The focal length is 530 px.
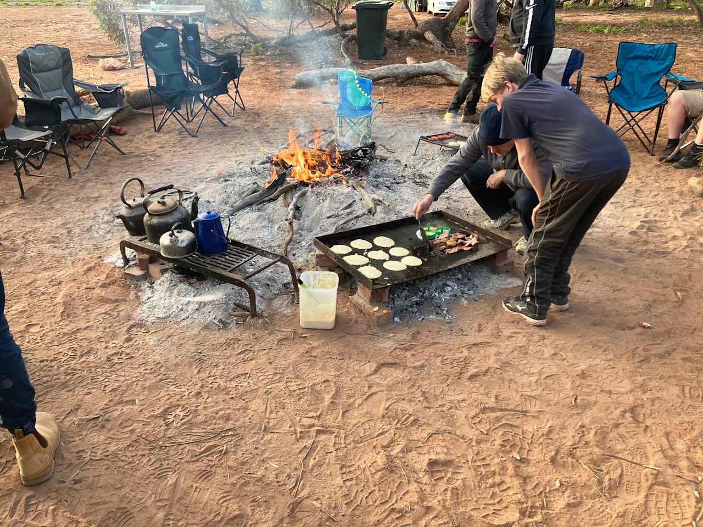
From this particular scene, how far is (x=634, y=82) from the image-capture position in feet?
21.8

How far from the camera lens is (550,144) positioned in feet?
9.78

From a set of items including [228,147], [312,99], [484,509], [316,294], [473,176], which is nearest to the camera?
[484,509]

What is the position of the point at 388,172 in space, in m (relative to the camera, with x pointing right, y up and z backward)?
(0.38, 0.96, -5.60)

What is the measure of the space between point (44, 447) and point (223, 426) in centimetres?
81

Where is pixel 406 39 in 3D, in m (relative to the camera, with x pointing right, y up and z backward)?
(1.28, 5.28, -12.55)

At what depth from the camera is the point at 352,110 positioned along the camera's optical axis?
257 inches

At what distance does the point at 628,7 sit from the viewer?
61.9ft

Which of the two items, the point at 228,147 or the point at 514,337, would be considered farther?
the point at 228,147

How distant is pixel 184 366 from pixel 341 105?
173 inches

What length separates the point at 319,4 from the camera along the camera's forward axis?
1214 cm

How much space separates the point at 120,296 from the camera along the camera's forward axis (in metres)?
3.85

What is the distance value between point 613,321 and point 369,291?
1.64 metres

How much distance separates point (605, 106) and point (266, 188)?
19.1 feet

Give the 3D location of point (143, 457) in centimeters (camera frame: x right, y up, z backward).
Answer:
(-101, -94, -258)

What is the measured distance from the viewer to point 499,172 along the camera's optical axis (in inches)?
161

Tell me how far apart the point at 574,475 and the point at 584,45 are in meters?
12.1

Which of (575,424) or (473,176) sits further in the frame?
(473,176)

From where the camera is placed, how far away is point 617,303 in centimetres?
375

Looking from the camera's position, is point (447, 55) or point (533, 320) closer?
point (533, 320)

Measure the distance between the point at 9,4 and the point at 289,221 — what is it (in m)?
24.1

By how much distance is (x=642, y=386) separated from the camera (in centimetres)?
301

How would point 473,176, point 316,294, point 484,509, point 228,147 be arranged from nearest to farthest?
point 484,509, point 316,294, point 473,176, point 228,147
